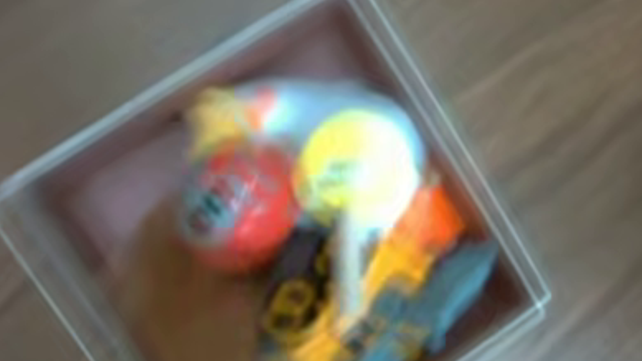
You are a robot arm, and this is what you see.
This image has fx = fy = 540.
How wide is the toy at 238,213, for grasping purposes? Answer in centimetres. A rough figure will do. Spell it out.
five centimetres
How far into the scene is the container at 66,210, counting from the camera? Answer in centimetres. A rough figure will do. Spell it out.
thirty-two centimetres
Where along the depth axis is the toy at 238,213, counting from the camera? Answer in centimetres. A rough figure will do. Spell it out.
twenty-four centimetres
